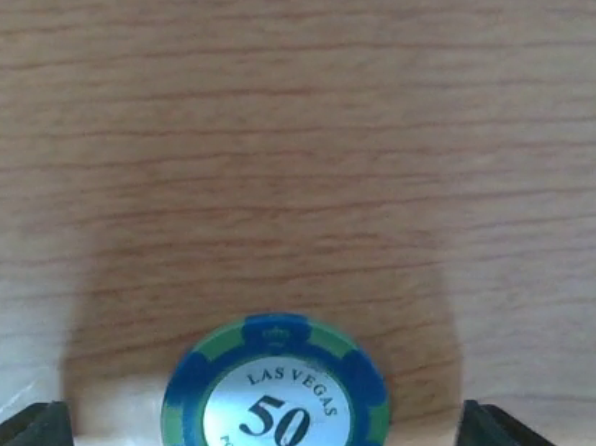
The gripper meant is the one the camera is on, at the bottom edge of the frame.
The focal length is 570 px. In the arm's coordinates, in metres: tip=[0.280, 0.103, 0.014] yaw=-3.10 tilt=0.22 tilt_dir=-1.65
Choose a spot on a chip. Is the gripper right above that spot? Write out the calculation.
Chip: pixel (277, 412)
Where the gripper would land: (263, 426)
Error right in the image ≈ 0.002 m
Error up in the image ≈ 0.003 m
Image right, in the arm's axes = (cos(yaw), sin(yaw)) = (cos(-3.10), sin(-3.10)) = (-0.999, -0.042)
Image up, in the arm's axes = (-sin(yaw), cos(yaw)) = (0.042, -0.999)
Move = error right · image right + error up · image up = 0.002 · (-0.999, -0.042) + 0.003 · (0.042, -0.999) = (-0.002, -0.003) m
New position = tip + move = (0.280, 0.103) + (-0.002, -0.003) = (0.278, 0.100) m
Distance to move = √((-0.002)² + (-0.003)²) = 0.004 m
Lined up (within 0.02 m)? 0.004 < 0.02, so yes
